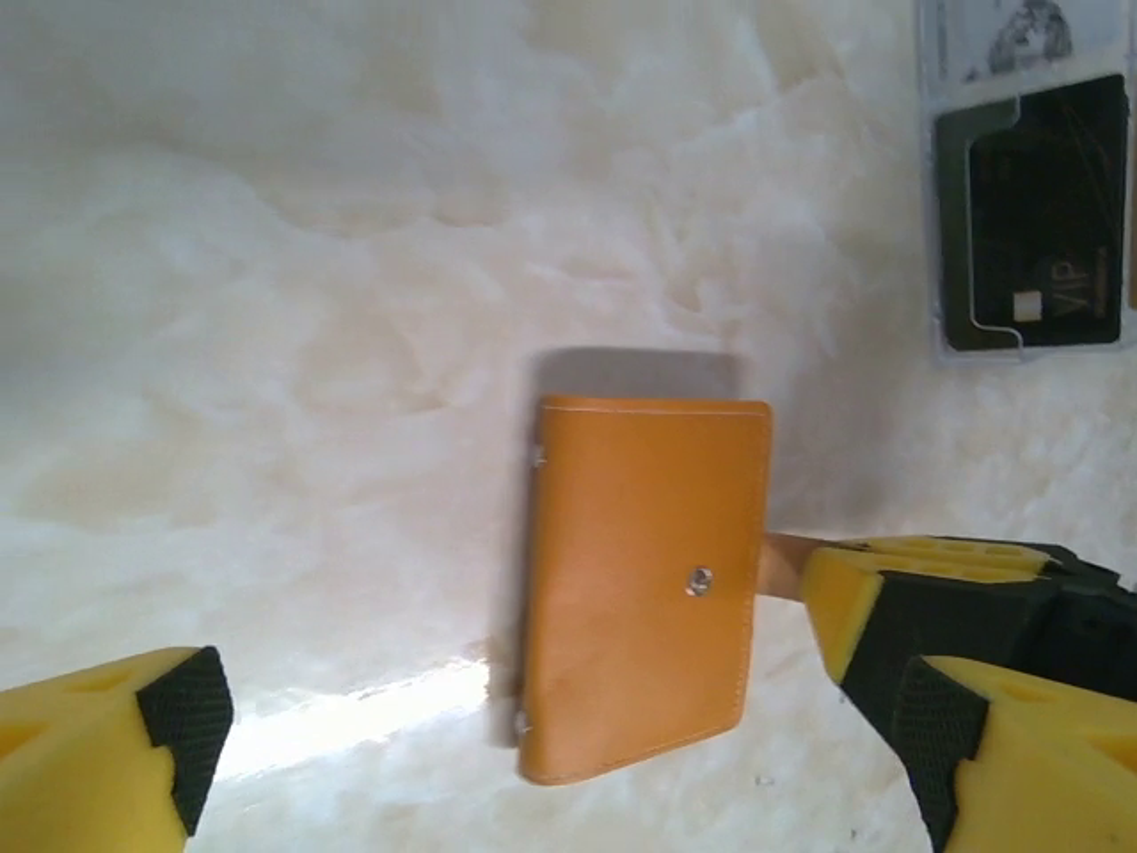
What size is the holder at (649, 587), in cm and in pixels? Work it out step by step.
Actual size: about 10.5 cm
Edges: (633, 763), (654, 399)
Size in the image = sqrt((654 - 633)^2 + (763 - 399)^2) = 365 px
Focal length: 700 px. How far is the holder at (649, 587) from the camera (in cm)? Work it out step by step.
Distance from the camera = focal length * actual size / size in the image = 700 * 10.5 / 365 = 20.1 cm
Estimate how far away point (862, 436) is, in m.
0.26
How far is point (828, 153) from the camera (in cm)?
23.2
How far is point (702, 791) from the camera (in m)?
0.25
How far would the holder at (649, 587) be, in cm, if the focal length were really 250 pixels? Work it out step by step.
Distance from the camera = focal length * actual size / size in the image = 250 * 10.5 / 365 = 7.2 cm
